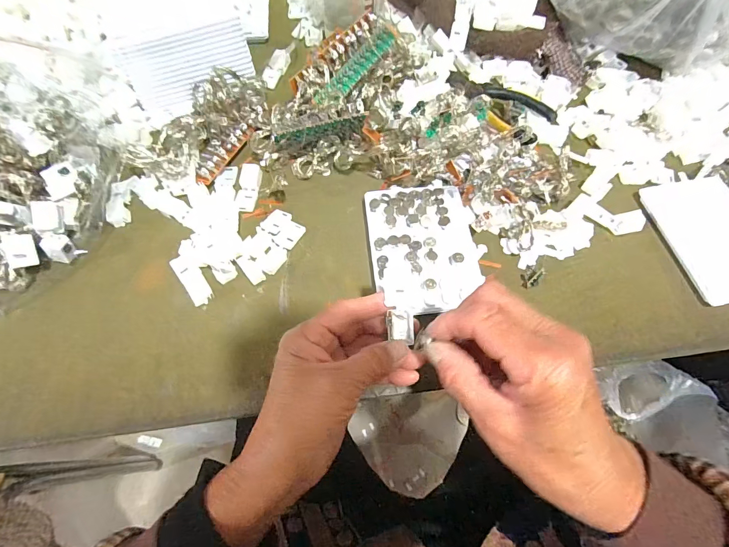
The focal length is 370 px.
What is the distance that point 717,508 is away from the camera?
0.197 meters

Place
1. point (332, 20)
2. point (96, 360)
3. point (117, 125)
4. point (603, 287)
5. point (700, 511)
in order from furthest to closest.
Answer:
point (332, 20) > point (117, 125) > point (603, 287) > point (96, 360) > point (700, 511)

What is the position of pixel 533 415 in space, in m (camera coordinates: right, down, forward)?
(0.084, 0.071, 0.185)

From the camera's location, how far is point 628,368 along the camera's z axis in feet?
2.590

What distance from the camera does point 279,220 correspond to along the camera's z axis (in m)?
0.362

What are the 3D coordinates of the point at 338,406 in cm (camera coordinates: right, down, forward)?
(-1.5, 7.9, 21.9)

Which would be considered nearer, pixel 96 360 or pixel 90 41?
pixel 96 360

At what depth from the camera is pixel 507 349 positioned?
189mm

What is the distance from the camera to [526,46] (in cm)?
43.5

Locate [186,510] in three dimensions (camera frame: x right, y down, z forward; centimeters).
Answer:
(-10.7, 14.3, 22.3)

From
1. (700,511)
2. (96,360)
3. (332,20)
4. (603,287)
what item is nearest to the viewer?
(700,511)

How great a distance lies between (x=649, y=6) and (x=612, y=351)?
0.350 metres

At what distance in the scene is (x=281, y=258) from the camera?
1.136ft

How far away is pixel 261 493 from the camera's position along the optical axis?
0.683ft

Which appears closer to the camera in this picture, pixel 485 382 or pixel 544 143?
pixel 485 382

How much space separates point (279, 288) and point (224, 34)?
293 millimetres

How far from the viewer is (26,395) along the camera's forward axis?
0.297 metres

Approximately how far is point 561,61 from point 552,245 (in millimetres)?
234

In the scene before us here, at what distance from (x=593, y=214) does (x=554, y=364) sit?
0.875 feet

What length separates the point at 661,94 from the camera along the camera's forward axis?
432 mm

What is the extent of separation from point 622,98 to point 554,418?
16.82 inches

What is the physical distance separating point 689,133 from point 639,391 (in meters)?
0.709

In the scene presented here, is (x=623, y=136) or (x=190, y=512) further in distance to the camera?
(x=623, y=136)
